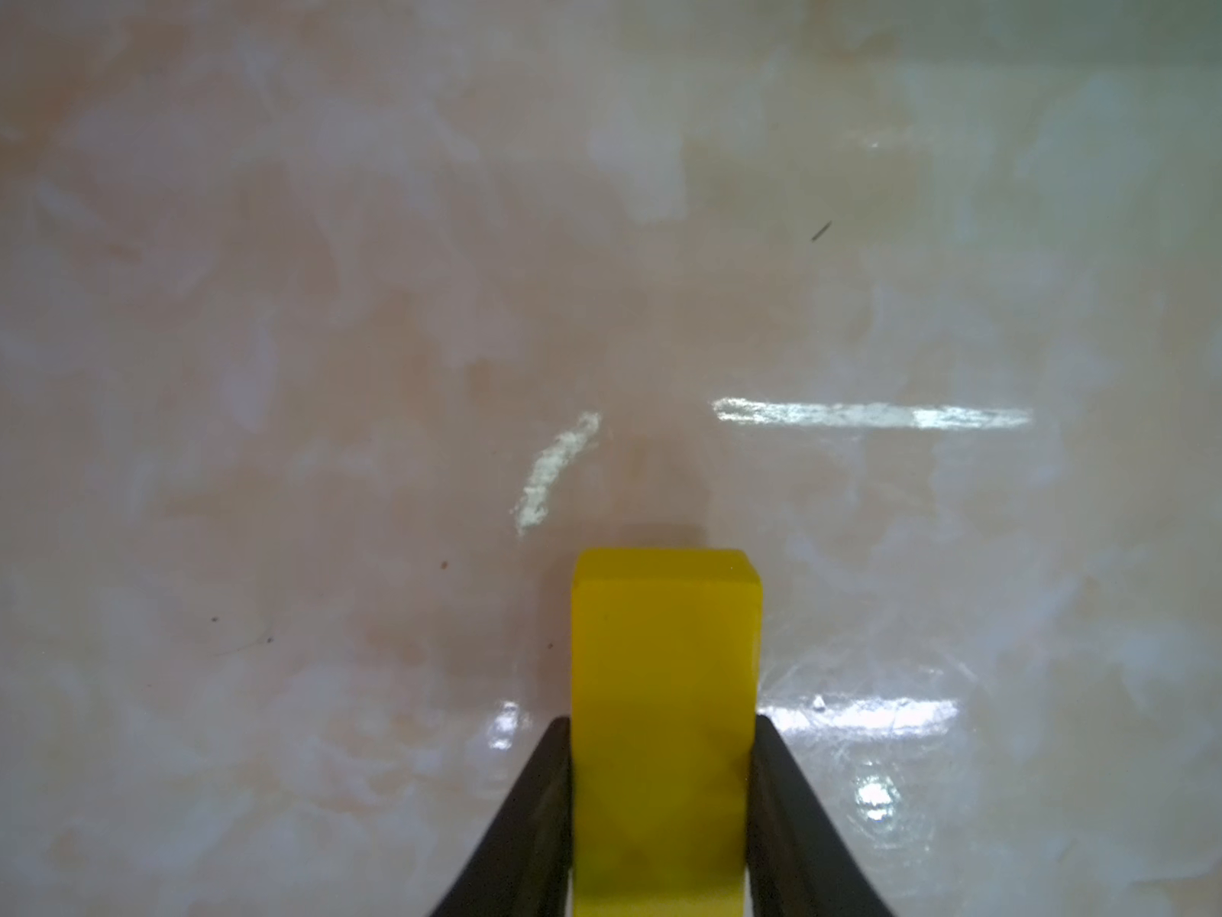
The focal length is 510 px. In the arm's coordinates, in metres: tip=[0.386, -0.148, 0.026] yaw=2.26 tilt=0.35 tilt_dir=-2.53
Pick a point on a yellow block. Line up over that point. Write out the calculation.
Yellow block: at (668, 609)
Spot straight below the gripper: (663, 739)
Offset right in the image ≈ 0.000 m
Offset up in the image ≈ 0.030 m
Image right, in the arm's axes = (cos(yaw), sin(yaw)) = (cos(2.26), sin(2.26)) = (-0.636, 0.772)
Image up, in the arm's axes = (-sin(yaw), cos(yaw)) = (-0.772, -0.636)
Move = offset right × image right + offset up × image up = 0.000 × (-0.636, 0.772) + 0.030 × (-0.772, -0.636) = (-0.023, -0.019) m
Goal = tip + move = (0.386, -0.148) + (-0.023, -0.019) = (0.363, -0.167) m
Distance to move = √((-0.023)² + (-0.019)²) = 0.030 m
Lined up already (within 0.02 m)? 0.030 ≥ 0.02, so no
